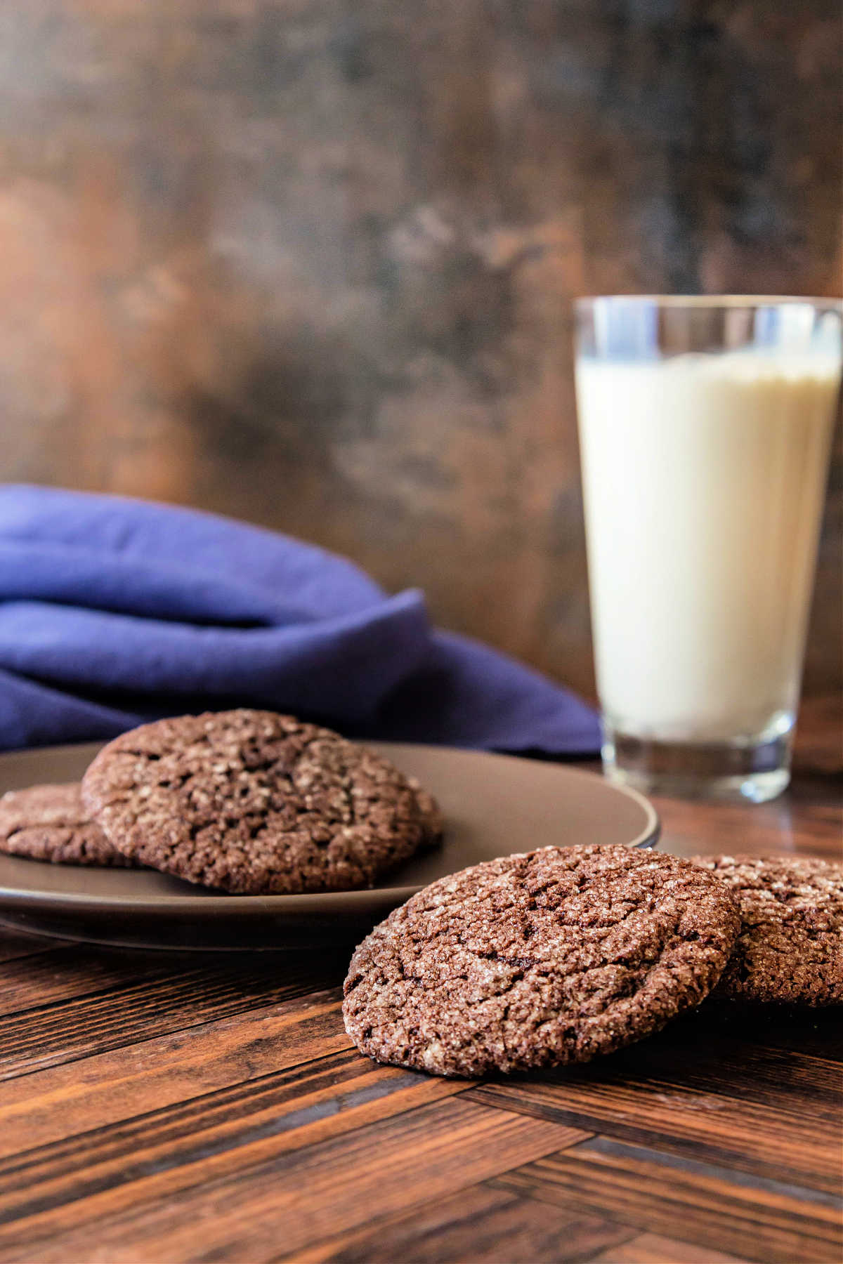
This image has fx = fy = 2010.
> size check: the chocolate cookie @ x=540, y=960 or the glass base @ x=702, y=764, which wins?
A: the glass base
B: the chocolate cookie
B
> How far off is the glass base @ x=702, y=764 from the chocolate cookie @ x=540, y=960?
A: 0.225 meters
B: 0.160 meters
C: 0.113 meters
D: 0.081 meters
A
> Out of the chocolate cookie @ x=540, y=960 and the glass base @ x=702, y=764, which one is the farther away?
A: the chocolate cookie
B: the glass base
B
